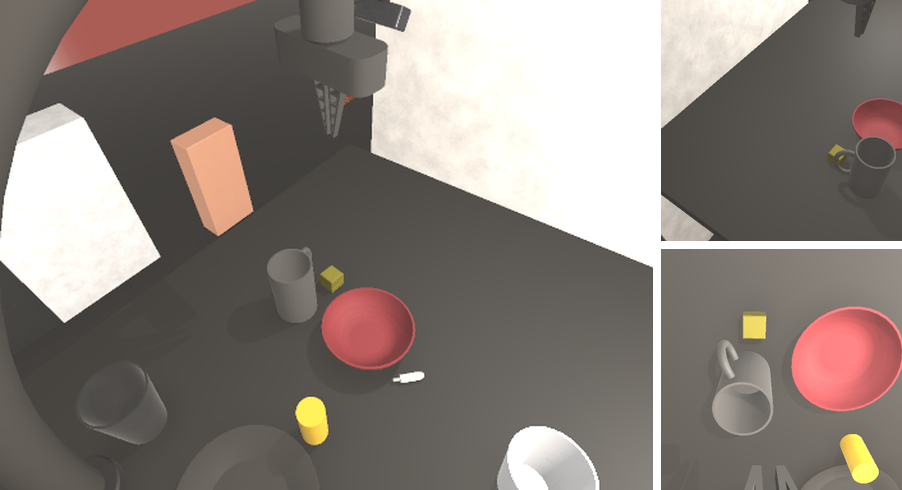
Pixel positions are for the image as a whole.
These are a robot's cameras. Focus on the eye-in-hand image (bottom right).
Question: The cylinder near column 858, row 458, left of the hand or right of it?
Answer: That's right.

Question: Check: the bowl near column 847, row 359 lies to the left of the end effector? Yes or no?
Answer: No.

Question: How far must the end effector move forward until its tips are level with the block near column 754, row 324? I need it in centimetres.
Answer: Approx. 28.1 centimetres.

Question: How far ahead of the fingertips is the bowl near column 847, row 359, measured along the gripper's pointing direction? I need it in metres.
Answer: Still 0.300 metres.

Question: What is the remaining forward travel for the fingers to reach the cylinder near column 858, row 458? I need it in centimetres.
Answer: Estimated 23.8 centimetres.

